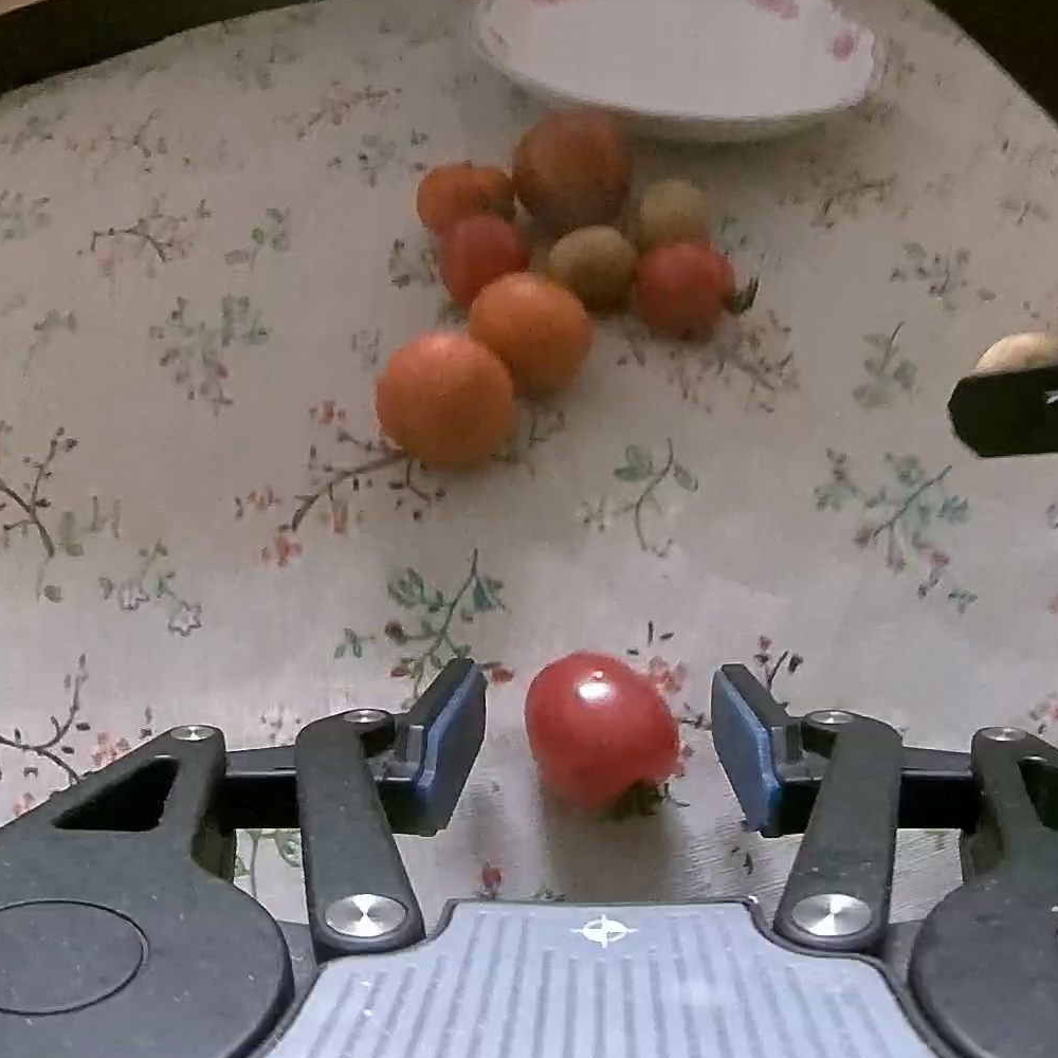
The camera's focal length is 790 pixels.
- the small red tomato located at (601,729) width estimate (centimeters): 3
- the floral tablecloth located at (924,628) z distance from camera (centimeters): 19
